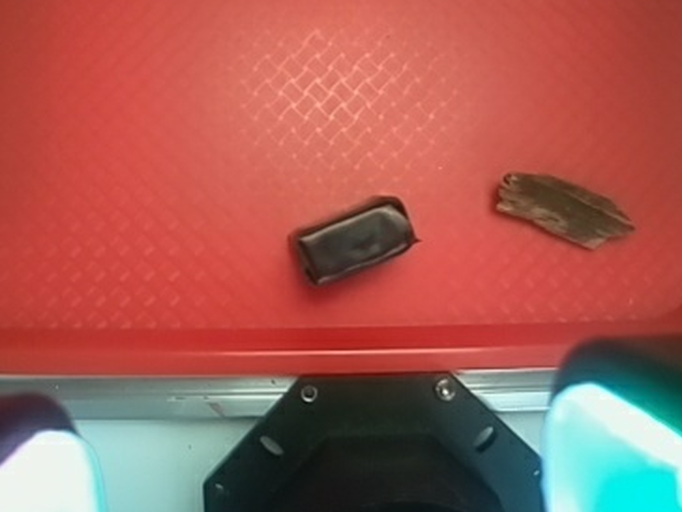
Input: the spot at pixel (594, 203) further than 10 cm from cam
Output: Yes.
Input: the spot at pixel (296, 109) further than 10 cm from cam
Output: Yes.
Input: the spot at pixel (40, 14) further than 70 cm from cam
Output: No.
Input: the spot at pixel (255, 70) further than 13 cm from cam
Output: Yes.
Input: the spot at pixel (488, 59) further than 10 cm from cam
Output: Yes.
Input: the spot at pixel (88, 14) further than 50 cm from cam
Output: No.
